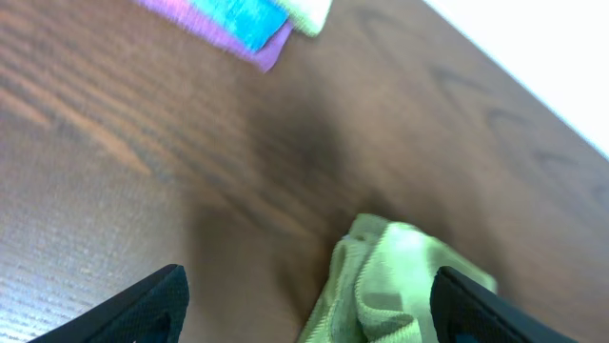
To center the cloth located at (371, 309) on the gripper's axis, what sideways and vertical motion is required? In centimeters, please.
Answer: It's 4.1 centimeters to the right and 8.9 centimeters down.
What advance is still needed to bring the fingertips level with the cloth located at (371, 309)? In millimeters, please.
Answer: 64 millimeters in the pointing direction.
